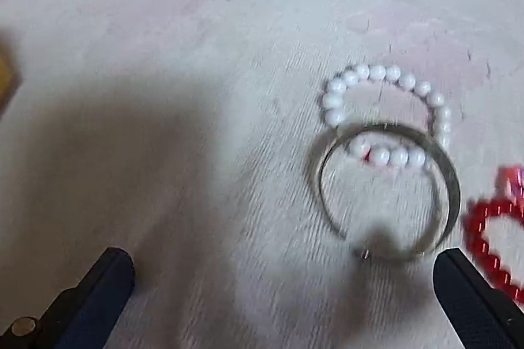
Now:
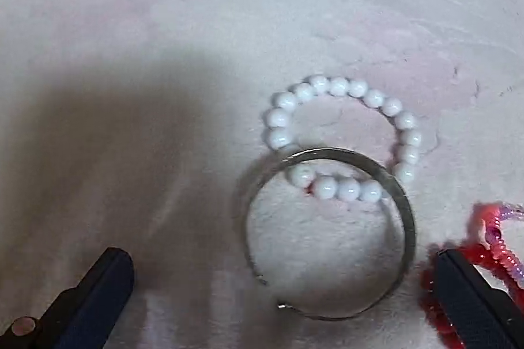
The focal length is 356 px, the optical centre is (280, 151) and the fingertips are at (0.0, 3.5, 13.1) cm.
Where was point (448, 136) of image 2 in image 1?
[470, 110]
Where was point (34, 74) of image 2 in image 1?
[95, 68]
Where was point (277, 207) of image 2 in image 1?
[342, 174]
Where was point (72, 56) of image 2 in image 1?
[130, 51]
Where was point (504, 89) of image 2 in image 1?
[511, 70]
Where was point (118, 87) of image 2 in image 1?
[177, 79]
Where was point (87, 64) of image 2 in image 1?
[146, 58]
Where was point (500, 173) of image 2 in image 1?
[516, 140]
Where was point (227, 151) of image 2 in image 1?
[292, 130]
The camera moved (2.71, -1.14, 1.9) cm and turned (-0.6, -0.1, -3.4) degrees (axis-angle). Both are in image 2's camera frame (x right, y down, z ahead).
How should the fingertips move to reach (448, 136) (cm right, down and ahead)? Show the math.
In image 1: (470, 110)
Lens distortion: too large to triangulate
Depth by eye ≈ 16.4 cm
Right of the camera ≈ 8.4 cm
Down from the camera ≈ -0.8 cm
From the fingertips = (right, down, depth) − fingertips = (8.4, -0.8, 16.4) − (0.0, 3.5, 13.1) = (8.4, -4.3, 3.3) cm
Would the fingertips close on that exact spot? no
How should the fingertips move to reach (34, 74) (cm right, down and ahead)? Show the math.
In image 1: (95, 68)
Lens distortion: too large to triangulate
Depth by eye ≈ 13.7 cm
Right of the camera ≈ -11.7 cm
Down from the camera ≈ -3.7 cm
From the fingertips = (right, down, depth) − fingertips = (-11.7, -3.7, 13.7) − (0.0, 3.5, 13.1) = (-11.7, -7.2, 0.6) cm
Would the fingertips close on that exact spot? no
